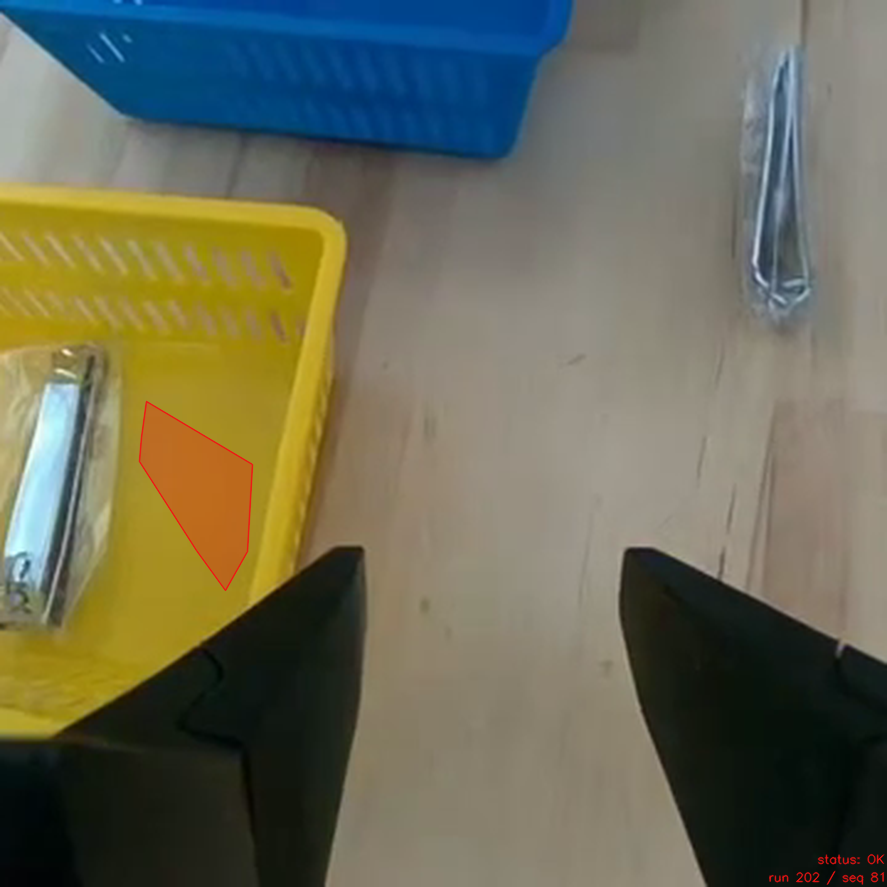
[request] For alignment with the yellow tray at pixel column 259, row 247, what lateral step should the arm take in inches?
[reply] Left 1.9 in
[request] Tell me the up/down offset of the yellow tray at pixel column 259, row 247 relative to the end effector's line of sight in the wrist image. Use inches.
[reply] Up 1.5 in
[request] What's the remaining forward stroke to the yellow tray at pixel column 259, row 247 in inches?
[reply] 3.4 in
